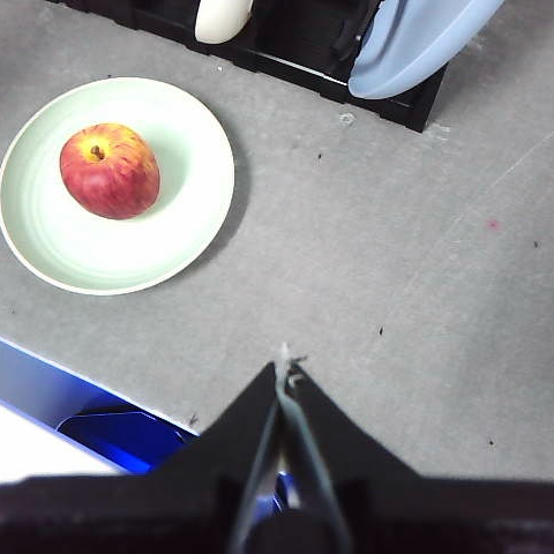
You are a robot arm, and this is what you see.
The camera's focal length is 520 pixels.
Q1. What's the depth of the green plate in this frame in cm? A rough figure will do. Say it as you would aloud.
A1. Forty-three centimetres.

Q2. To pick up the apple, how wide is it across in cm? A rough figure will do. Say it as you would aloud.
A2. Seven centimetres.

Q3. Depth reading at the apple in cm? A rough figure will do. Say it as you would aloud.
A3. Thirty-nine centimetres.

